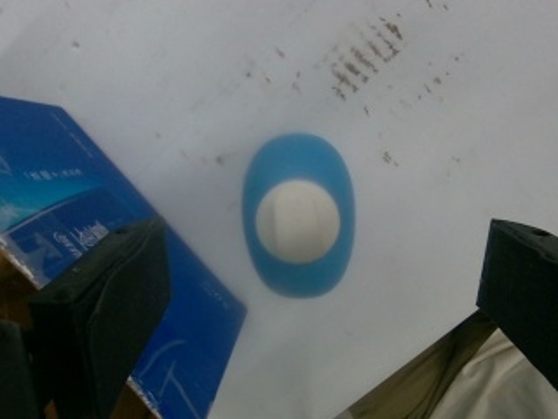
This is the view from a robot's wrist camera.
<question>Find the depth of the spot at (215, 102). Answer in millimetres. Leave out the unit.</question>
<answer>325</answer>
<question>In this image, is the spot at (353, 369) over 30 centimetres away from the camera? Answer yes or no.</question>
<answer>Yes.</answer>
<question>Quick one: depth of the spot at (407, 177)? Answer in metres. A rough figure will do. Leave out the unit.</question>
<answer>0.33</answer>
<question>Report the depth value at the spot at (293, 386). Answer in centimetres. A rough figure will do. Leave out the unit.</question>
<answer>37</answer>
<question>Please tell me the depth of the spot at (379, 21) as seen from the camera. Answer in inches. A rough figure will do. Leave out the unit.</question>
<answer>12</answer>
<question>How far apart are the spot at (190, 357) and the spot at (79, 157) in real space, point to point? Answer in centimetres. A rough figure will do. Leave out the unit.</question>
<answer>17</answer>
